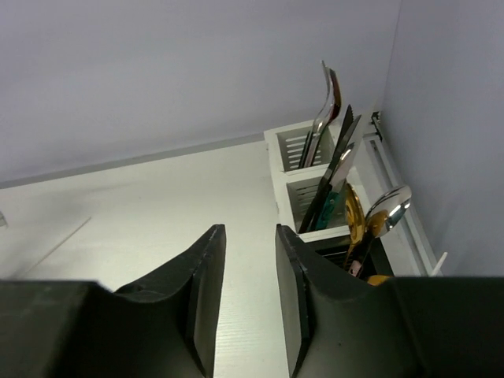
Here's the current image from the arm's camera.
If the gripper's fingertips can travel only 0.6 m, is the white holder located at (x=304, y=201) out of reach?
no
If a person nudged the gold spoons located at (x=354, y=213) into line with the gripper, toward which side of the image would they nudge it?
left
